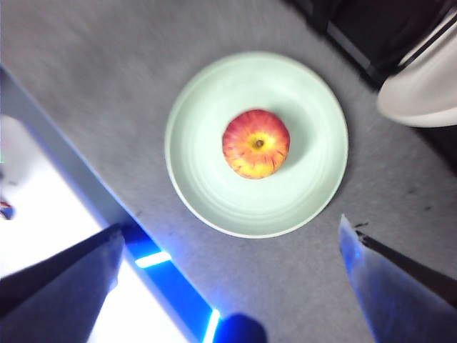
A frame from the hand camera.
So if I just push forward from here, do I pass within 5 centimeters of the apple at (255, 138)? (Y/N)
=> Y
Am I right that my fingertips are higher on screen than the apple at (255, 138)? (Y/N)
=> N
